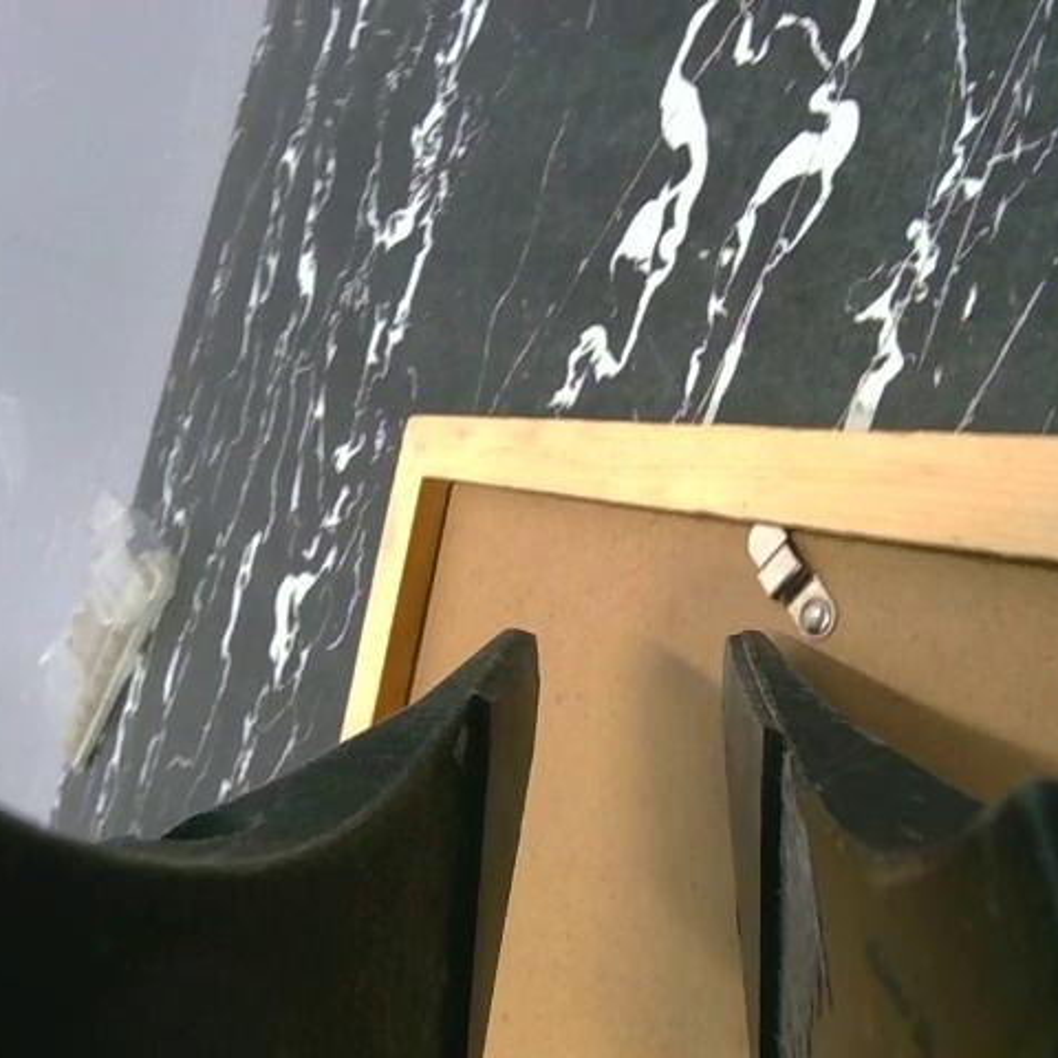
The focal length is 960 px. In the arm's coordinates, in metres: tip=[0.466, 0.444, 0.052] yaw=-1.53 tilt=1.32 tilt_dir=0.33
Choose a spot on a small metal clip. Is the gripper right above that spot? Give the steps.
Small metal clip: at (792, 585)
Spot straight below the gripper: (754, 673)
Gap right in the picture ~ 0.019 m
Gap up in the picture ~ 0.009 m
Picture right, in the arm's axes = (cos(yaw), sin(yaw)) = (cos(-1.53), sin(-1.53)) = (0.041, -0.999)
Picture up, in the arm's axes = (-sin(yaw), cos(yaw)) = (0.999, 0.041)
Move = gap right * picture right + gap up * picture up = 0.019 * (0.041, -0.999) + 0.009 * (0.999, 0.041) = (0.010, -0.019) m
Target = tip + move = (0.466, 0.444) + (0.010, -0.019) = (0.476, 0.425) m
Distance to move = sqrt(0.010**2 + (-0.019)**2) = 0.021 m
Lined up (within 0.02 m)? 0.021 >= 0.02, so no
